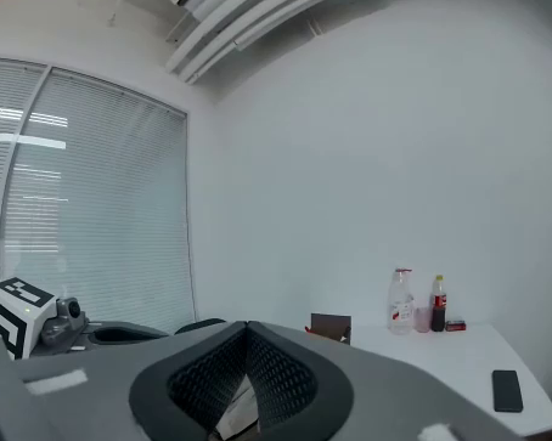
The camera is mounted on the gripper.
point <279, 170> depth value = 98.0 cm
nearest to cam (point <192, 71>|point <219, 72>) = Point <192, 71>
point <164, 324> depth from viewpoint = 76.0 cm
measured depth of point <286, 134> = 97.1 cm
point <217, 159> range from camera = 121.7 cm
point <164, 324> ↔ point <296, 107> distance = 137.2 cm
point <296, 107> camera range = 95.0 cm
